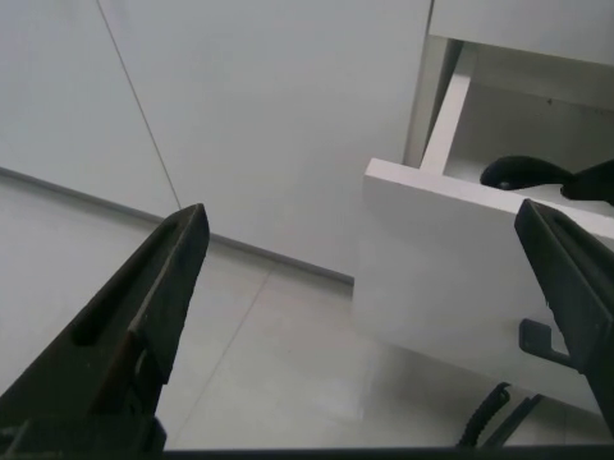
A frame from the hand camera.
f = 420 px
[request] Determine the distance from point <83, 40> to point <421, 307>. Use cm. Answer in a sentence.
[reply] The vector from point <83, 40> to point <421, 307> has a length of 45.8 cm.
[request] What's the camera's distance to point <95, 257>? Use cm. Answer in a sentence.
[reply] Looking through the camera, point <95, 257> is about 74.9 cm away.
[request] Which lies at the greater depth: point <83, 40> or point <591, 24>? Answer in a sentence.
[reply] Checking point <83, 40> against point <591, 24>, the farther from the camera turns out to be point <83, 40>.
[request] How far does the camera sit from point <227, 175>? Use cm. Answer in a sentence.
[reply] Measured from the camera, point <227, 175> is 54.8 cm away.
